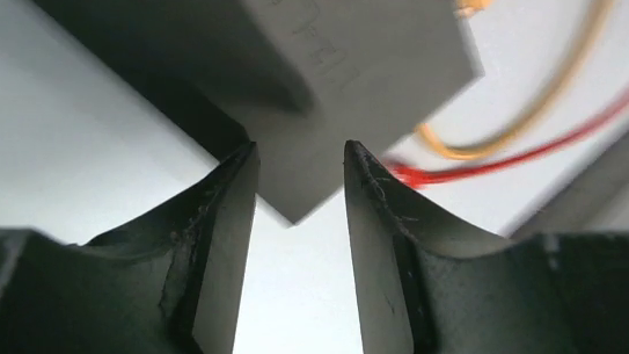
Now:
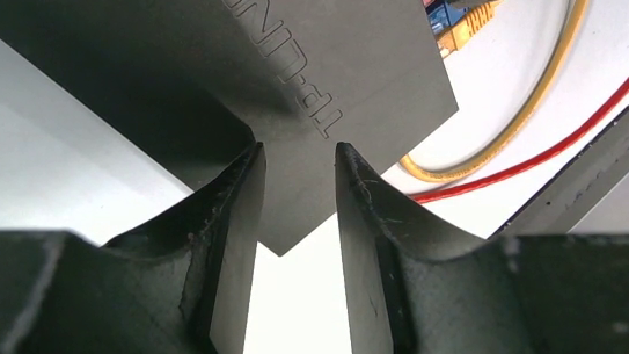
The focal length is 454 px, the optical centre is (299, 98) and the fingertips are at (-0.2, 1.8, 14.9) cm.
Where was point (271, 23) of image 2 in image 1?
out of view
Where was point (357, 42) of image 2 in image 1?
out of view
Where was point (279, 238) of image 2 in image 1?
[292, 205]
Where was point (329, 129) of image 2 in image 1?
[344, 88]
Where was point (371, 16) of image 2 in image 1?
out of view
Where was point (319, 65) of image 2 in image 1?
[330, 17]
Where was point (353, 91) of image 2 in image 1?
[368, 48]
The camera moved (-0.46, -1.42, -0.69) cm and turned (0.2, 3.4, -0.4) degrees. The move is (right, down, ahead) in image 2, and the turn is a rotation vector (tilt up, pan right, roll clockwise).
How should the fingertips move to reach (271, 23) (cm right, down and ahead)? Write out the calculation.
Match in image 1: out of view, so can't triangulate
Depth ≈ 13.1 cm
Right of the camera = (x − centre x) × depth ÷ focal length = (271 − 299) × 13.1 ÷ 454 = -0.8 cm
Down from the camera = (y − centre y) × depth ÷ focal length = (23 − 98) × 13.1 ÷ 454 = -2.2 cm
From the fingertips = (right, down, depth) − fingertips = (-0.8, -2.2, 13.1) − (-0.2, 1.8, 14.9) = (-0.6, -4.0, -1.8) cm
Is that point where the fingertips would close? no
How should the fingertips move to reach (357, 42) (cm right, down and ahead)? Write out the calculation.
Match in image 1: out of view, so can't triangulate
Depth ≈ 15.1 cm
Right of the camera = (x − centre x) × depth ÷ focal length = (357 − 299) × 15.1 ÷ 454 = 1.9 cm
Down from the camera = (y − centre y) × depth ÷ focal length = (42 − 98) × 15.1 ÷ 454 = -1.9 cm
From the fingertips = (right, down, depth) − fingertips = (1.9, -1.9, 15.1) − (-0.2, 1.8, 14.9) = (2.1, -3.7, 0.2) cm
Is that point where the fingertips would close? no
